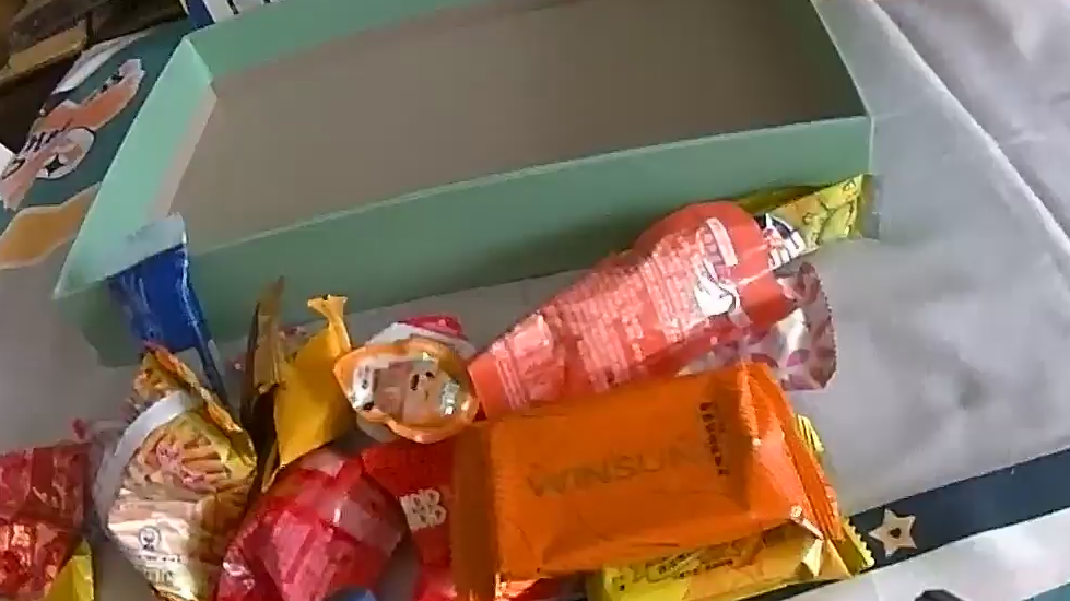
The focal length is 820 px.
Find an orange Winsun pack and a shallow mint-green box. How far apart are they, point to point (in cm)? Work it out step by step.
Orange Winsun pack: at (697, 460), depth ~ 23.9 cm
Shallow mint-green box: at (485, 115), depth ~ 41.5 cm
Offset across the image ~ 19.9 cm
Depth offset = 41.5 - 23.9 = 17.6 cm
Total distance = sqrt(offset across the image**2 + depth offset**2) = sqrt(19.9**2 + 17.6**2) = 26.6 cm
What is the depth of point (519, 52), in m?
0.444
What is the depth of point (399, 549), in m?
0.274
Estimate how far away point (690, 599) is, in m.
0.241
